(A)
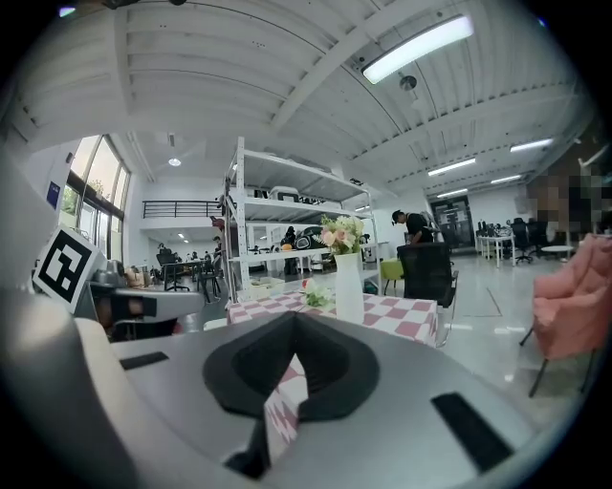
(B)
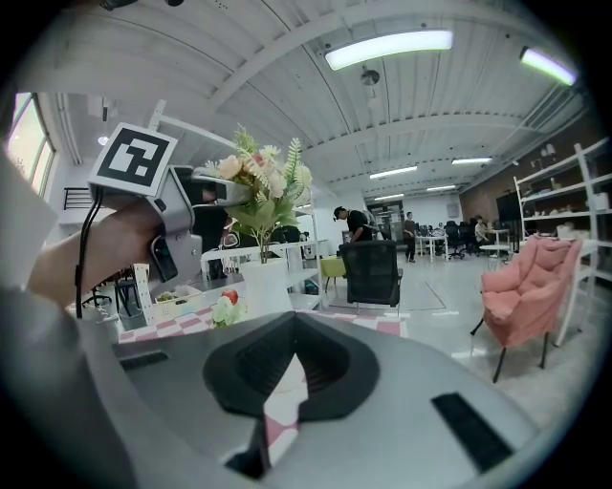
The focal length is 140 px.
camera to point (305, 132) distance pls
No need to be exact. ~213 centimetres
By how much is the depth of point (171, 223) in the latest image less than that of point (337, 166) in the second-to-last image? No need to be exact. 250 centimetres
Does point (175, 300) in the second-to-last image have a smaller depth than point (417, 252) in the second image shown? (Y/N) Y
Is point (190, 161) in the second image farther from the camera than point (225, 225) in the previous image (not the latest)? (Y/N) N
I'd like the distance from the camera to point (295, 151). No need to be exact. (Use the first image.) ~245 centimetres
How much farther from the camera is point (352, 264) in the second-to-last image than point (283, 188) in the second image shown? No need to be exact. 22 centimetres
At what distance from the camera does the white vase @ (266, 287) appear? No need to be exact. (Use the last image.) ~21 centimetres
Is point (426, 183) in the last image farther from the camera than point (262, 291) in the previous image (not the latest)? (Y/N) Y
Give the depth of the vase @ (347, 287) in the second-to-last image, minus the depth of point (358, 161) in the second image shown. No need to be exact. -279 centimetres
